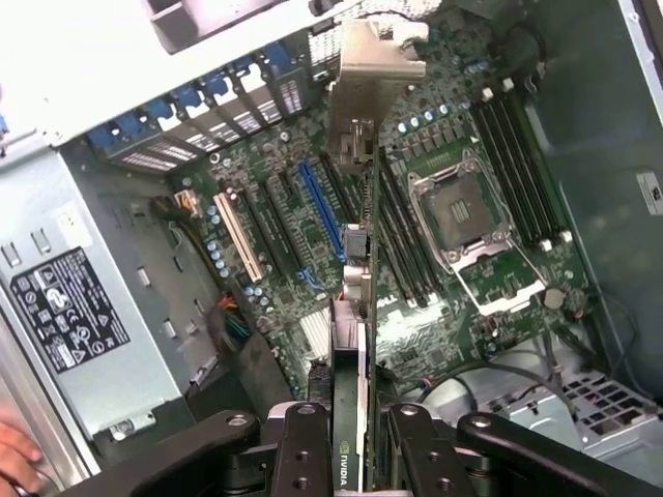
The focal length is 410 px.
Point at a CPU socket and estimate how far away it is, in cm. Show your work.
Position in the image: (463, 217)
Endpoints: (439, 172), (511, 311)
Span in the image = √((511 − 439)² + (311 − 172)²) = 157 px
Real span ≈ 13.8 cm
Depth = focal length × real span ÷ span in the image = 410 × 13.8 ÷ 157 = 36.0 cm
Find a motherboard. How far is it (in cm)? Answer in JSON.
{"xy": [466, 180], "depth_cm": 37.7}
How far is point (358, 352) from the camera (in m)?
0.13
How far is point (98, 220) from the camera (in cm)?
24.2
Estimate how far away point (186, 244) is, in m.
0.36
